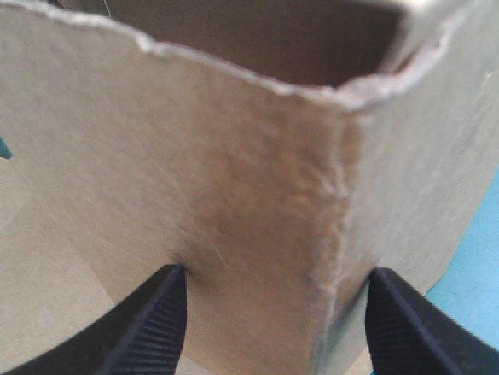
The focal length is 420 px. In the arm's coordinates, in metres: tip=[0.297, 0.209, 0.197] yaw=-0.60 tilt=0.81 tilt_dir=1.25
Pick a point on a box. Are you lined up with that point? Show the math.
Box: at (212, 213)
Spot straight below the gripper: (276, 296)
Offset right in the image ≈ -0.005 m
Offset up in the image ≈ 0.012 m
Image right, in the arm's axes = (cos(yaw), sin(yaw)) = (cos(-0.60), sin(-0.60)) = (0.825, -0.565)
Image up, in the arm's axes = (-sin(yaw), cos(yaw)) = (0.565, 0.825)
Move = offset right * image right + offset up * image up = -0.005 * (0.825, -0.565) + 0.012 * (0.565, 0.825) = (0.003, 0.013) m
New position = tip + move = (0.297, 0.209) + (0.003, 0.013) = (0.300, 0.222) m
Distance to move = sqrt(0.003^2 + 0.013^2) = 0.013 m
Lined up (within 0.02 m)? 0.013 < 0.02, so yes
